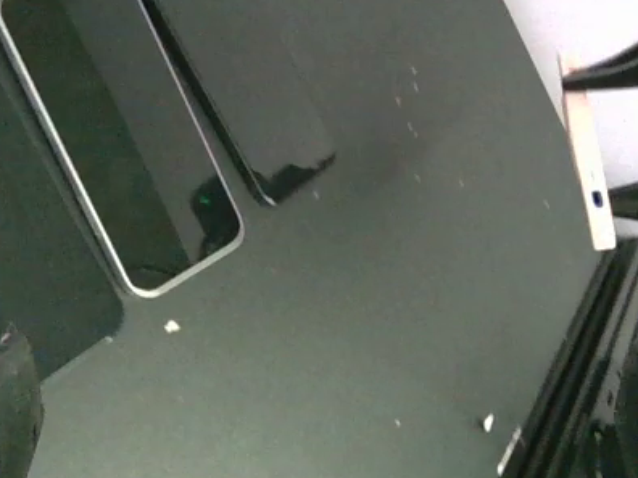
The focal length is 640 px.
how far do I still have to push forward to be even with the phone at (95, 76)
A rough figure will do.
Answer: Approximately 8 in.
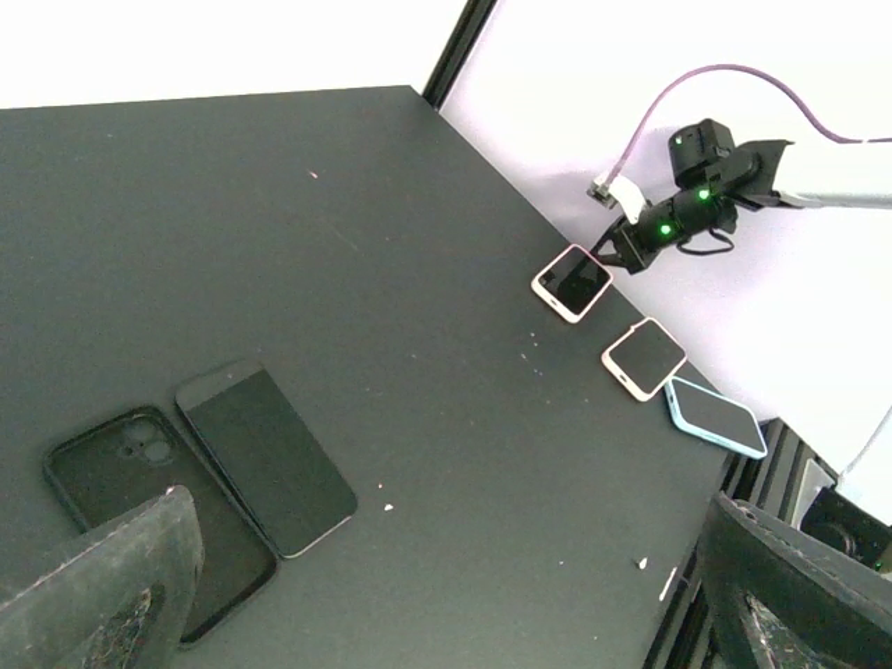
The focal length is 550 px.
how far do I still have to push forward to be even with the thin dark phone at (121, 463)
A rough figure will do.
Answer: Approximately 8 in.
